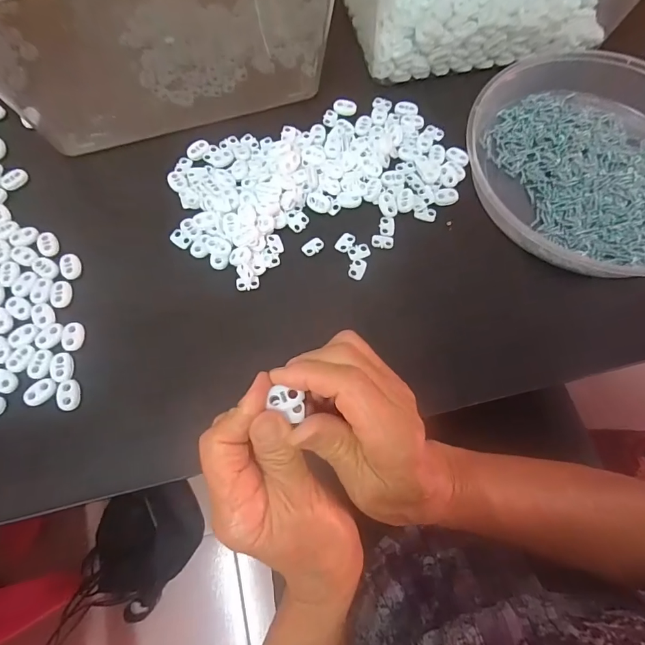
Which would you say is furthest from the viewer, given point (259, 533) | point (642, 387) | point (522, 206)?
point (642, 387)

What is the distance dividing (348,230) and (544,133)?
0.714 feet

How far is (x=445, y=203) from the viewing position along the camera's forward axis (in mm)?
364

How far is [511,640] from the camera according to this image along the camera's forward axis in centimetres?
24.1

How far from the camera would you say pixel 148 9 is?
0.401 meters

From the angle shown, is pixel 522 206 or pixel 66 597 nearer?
pixel 522 206

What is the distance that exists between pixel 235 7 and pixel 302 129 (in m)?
0.151

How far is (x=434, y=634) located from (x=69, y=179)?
1.510 ft

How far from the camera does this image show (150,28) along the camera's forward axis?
0.394 m

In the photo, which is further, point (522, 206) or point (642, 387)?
point (642, 387)

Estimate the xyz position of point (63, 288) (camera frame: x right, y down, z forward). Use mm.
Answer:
(-208, -27, 326)

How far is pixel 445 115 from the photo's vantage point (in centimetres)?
40.4

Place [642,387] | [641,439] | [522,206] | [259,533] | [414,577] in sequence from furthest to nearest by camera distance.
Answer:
[642,387], [641,439], [522,206], [414,577], [259,533]

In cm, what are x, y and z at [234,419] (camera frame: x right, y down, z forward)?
(-4.5, 5.0, 20.7)

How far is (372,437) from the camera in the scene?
201mm

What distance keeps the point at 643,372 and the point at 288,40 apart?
1258 mm

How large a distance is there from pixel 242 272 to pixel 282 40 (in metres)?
0.254

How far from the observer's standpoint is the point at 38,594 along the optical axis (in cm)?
77.1

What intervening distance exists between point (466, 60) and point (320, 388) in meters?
0.388

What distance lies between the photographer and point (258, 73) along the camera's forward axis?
0.402 m

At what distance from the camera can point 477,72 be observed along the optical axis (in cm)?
42.6

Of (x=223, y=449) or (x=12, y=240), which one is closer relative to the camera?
(x=223, y=449)

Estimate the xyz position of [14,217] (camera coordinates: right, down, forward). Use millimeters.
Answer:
(-266, -91, 351)
